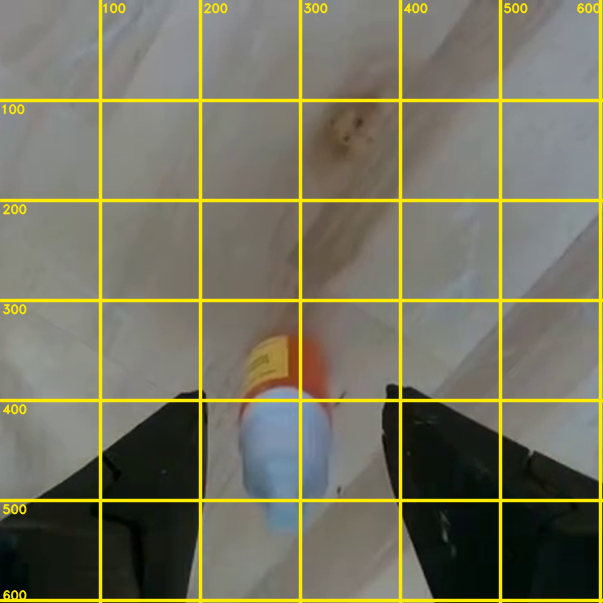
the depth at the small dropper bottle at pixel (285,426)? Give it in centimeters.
That's 10.0 cm.
